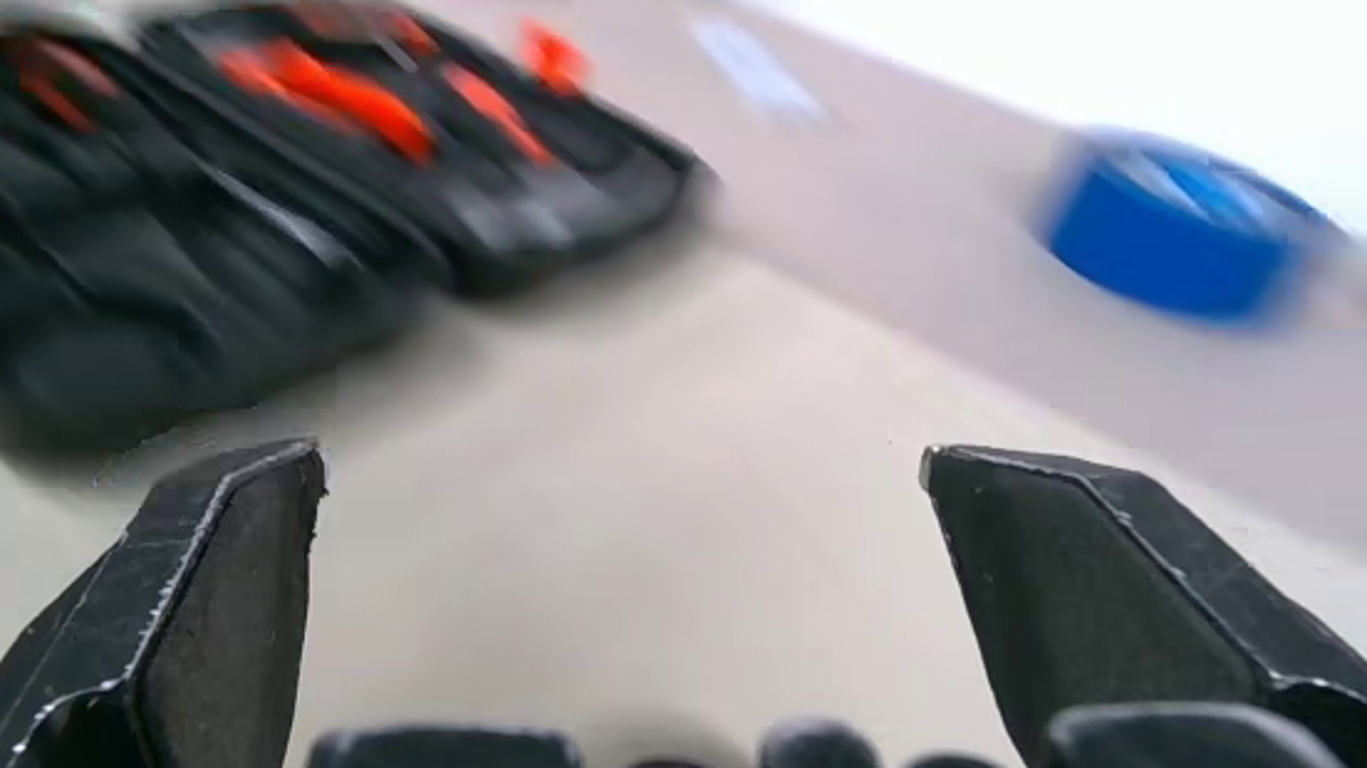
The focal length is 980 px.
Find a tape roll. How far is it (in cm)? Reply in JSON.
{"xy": [1165, 224], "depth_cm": 42.8}
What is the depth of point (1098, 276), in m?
0.461
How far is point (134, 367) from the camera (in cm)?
25.7
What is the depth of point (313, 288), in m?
0.301
